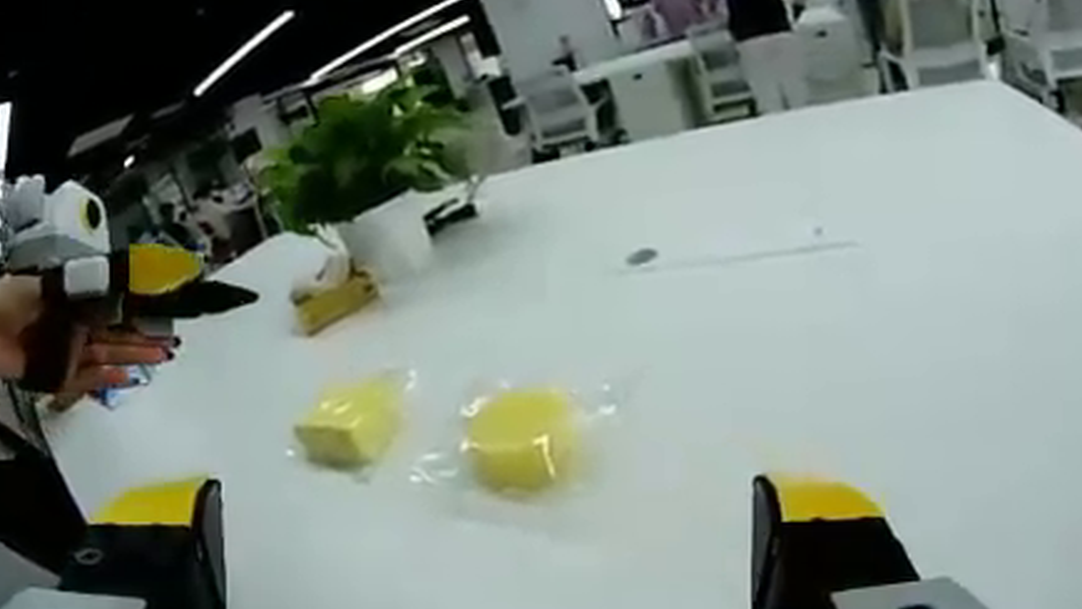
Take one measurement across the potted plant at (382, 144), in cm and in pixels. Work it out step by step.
Real size ≈ 26.8 cm
Edge pixels: (336, 226), (415, 88)
Size in the image = √((415 − 336)² + (226 − 88)²) = 159 px
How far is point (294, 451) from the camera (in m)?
0.49
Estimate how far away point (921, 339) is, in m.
0.29
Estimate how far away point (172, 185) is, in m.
5.16
